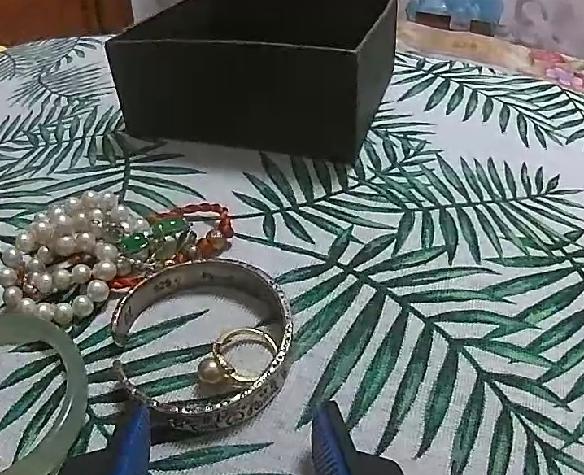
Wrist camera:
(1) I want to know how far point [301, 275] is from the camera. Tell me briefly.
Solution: Point [301, 275] appears at a camera distance of 18.0 cm.
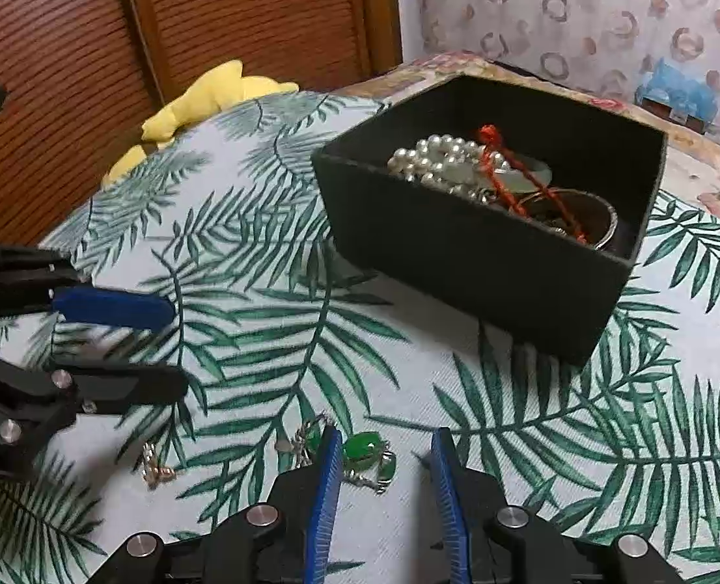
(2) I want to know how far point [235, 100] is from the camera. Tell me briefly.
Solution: Point [235, 100] appears at a camera distance of 61.5 cm.
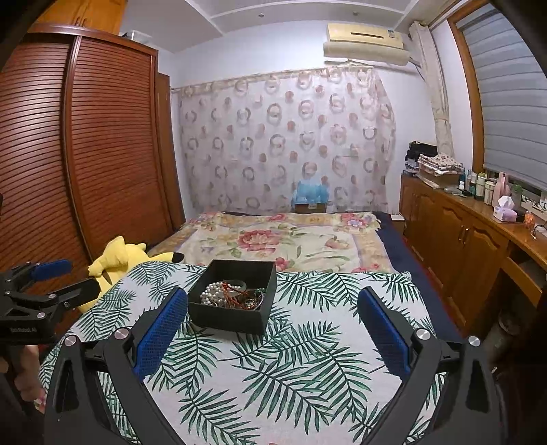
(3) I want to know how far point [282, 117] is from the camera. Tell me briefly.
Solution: Point [282, 117] appears at a camera distance of 190.3 cm.
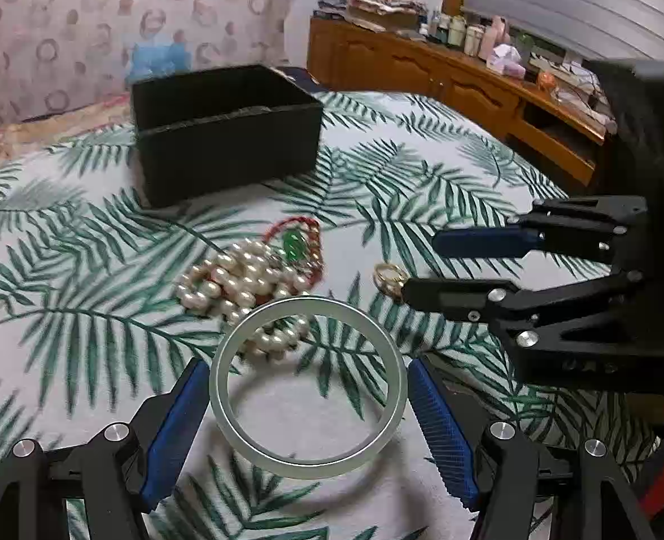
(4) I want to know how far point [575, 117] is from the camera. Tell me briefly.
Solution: Point [575, 117] appears at a camera distance of 90.1 cm.
